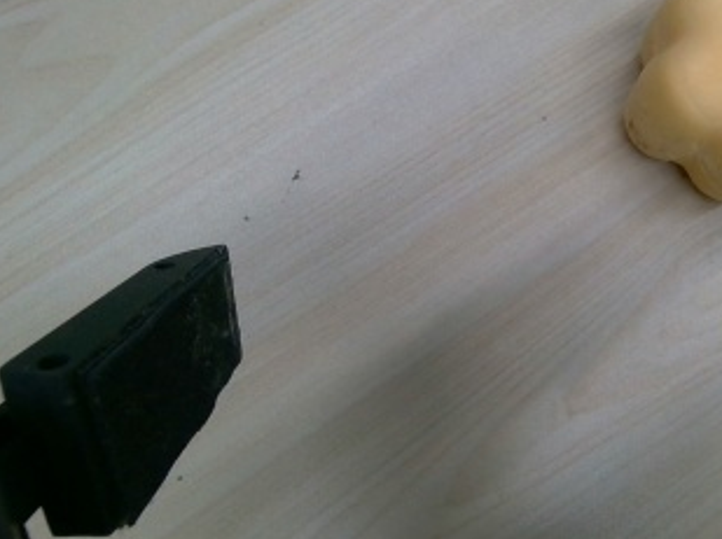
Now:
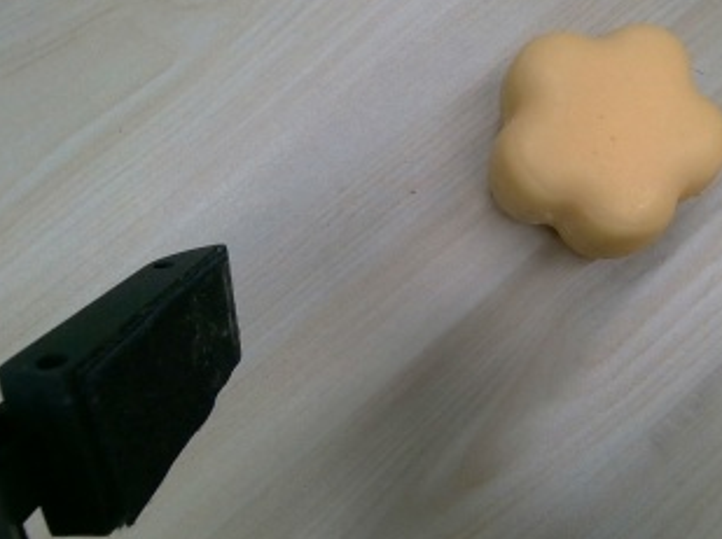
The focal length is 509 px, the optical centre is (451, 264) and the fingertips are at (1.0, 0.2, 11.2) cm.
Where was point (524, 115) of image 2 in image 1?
[689, 40]
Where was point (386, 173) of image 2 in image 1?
[521, 97]
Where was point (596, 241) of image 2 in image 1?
out of view
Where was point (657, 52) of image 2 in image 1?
out of view
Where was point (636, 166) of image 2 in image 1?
out of view
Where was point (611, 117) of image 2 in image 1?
out of view
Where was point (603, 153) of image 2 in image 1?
out of view
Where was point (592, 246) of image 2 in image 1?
out of view
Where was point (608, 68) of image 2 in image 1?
out of view
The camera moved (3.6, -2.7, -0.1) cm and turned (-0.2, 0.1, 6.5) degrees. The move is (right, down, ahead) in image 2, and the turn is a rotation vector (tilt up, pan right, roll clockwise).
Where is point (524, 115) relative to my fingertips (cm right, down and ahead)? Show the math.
In image 1: (689, 40)
Lens distortion: small
Corrected for the turn = (689, 40) rotated by (0.2, -0.1, -6.5) degrees = (661, 13)
Shift in x = 661 - 524 = 137 px
Pixels from centre = 661 - 451 = 210 px
Depth = (focal length · move right - pixels from centre · move ahead) / shift = (509 · 3.6 - 210 · (-0.1)) / 137 = (1832.4 - (-21)) / 137 = 1853.4 / 137 = 13.5 cm
Right of the camera = (x - centre x) · depth / focal length = (524 - 451) · 13.5 / 509 = 1.9 cm
Down from the camera = (y - centre y) · depth / focal length = (115 - 264) · 13.5 / 509 = -4.0 cm
Offset = (right, down, depth) - fingertips = (1.9, -4.0, 13.5) - (1.0, 0.2, 11.2) = (0.9, -4.2, 2.3) cm
Would closing now pinch that exact spot? no
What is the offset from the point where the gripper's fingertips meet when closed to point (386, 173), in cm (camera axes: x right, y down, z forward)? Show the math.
In image 1: (521, 97)
Lens distortion: small
Corrected for the turn = (521, 97) rotated by (0.2, -0.1, -6.5) degrees = (501, 88)
Shift in x = 501 - 386 = 115 px
Pixels from centre = 501 - 451 = 50 px
Depth = (focal length · move right - pixels from centre · move ahead) / shift = (509 · 3.6 - 50 · (-0.1)) / 115 = (1832.4 - (-5)) / 115 = 1837.4 / 115 = 16.0 cm
Right of the camera = (x - centre x) · depth / focal length = (386 - 451) · 16.0 / 509 = -2.0 cm
Down from the camera = (y - centre y) · depth / focal length = (173 - 264) · 16.0 / 509 = -2.9 cm
Offset = (right, down, depth) - fingertips = (-2.0, -2.9, 16.0) - (1.0, 0.2, 11.2) = (-3.0, -3.1, 4.8) cm
Would closing now pinch that exact spot? no
